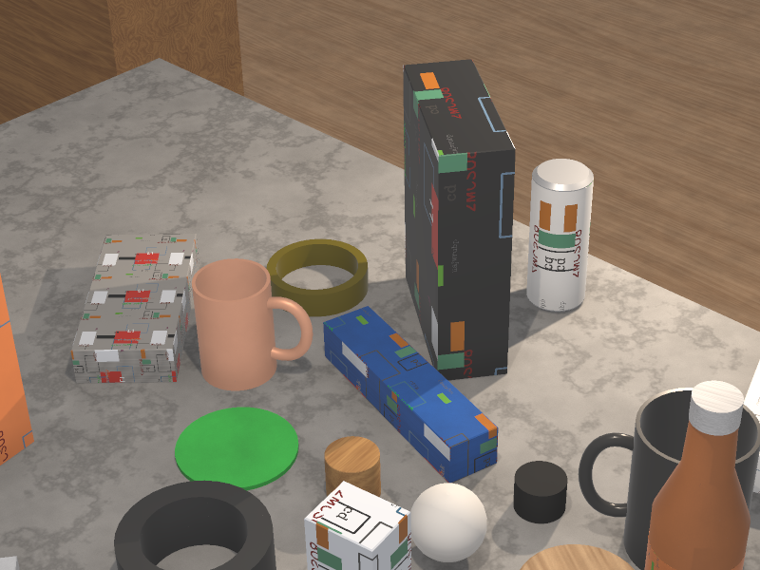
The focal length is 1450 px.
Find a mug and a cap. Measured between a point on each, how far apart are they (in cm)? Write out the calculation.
Mug: at (241, 324), depth ~ 119.2 cm
Cap: at (540, 492), depth ~ 107.8 cm
Offset across the image ~ 26.2 cm
Depth offset = 119.2 - 107.8 = 11.4 cm
Straight-line distance = sqrt(offset across the image**2 + depth offset**2) = sqrt(26.2**2 + 11.4**2) = 28.6 cm
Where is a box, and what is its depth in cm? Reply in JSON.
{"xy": [137, 310], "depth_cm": 126.9}
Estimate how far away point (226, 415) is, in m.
1.196
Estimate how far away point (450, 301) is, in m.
1.188
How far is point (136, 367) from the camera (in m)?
1.232
